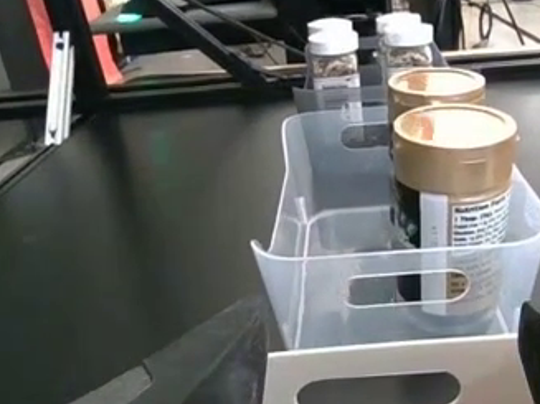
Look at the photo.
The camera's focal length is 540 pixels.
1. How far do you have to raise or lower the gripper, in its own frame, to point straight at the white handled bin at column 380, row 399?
The gripper's vertical error to the white handled bin at column 380, row 399, expressed in its own frame, is 11.3 centimetres down.
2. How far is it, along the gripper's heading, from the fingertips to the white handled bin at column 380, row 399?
The white handled bin at column 380, row 399 lies ahead of the gripper tips, along the gripper axis, by 12.0 centimetres.
